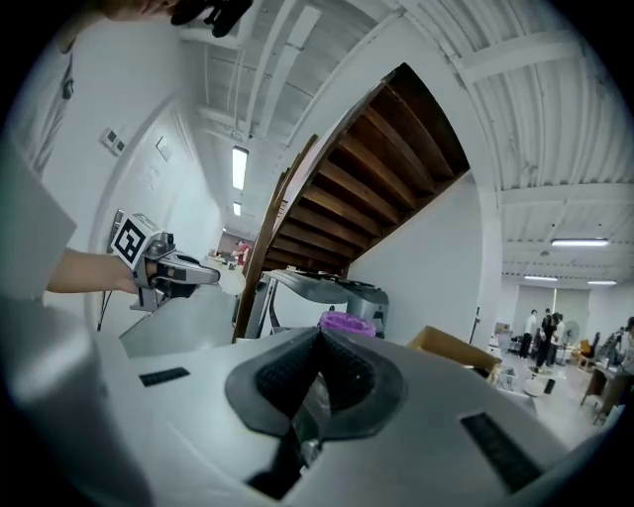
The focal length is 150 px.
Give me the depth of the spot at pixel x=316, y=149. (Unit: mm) 1225 mm
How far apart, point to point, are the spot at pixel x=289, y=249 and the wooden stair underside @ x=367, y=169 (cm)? 132.5 cm
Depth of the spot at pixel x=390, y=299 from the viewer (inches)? 63.0 in
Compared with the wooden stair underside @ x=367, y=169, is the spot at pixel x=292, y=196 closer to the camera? no
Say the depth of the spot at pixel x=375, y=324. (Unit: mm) 1335 mm
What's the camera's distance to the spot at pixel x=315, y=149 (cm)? 125.6 cm
